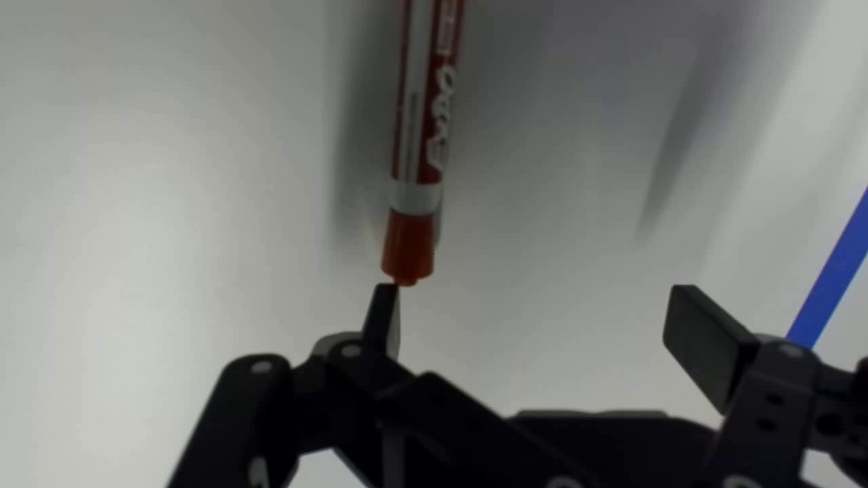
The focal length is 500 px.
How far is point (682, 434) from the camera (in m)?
0.092
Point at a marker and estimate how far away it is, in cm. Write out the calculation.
Location: (423, 153)
Opposite edges: (394, 139), (447, 144)
Size in the image = √((447 − 394)² + (144 − 139)²) = 53 px
Real size ≈ 1.8 cm
Depth = focal length × real size ÷ size in the image = 500 × 1.8 ÷ 53 = 17.0 cm
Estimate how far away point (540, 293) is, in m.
0.210
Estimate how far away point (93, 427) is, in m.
0.185
